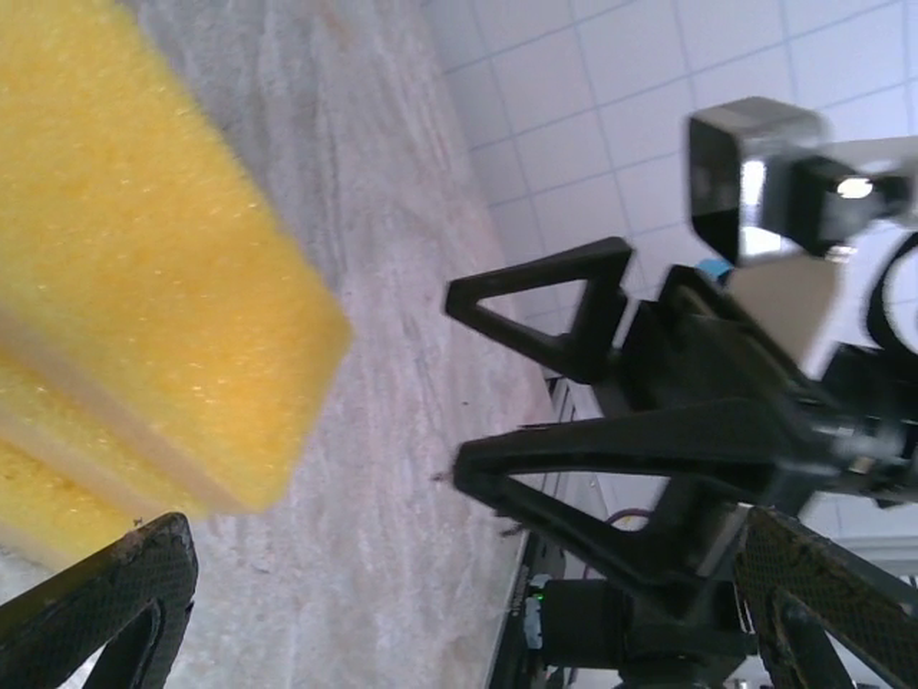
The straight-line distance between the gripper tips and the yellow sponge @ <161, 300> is 3.4 in.
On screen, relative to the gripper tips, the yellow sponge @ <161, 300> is higher.
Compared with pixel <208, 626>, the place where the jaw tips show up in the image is higher.
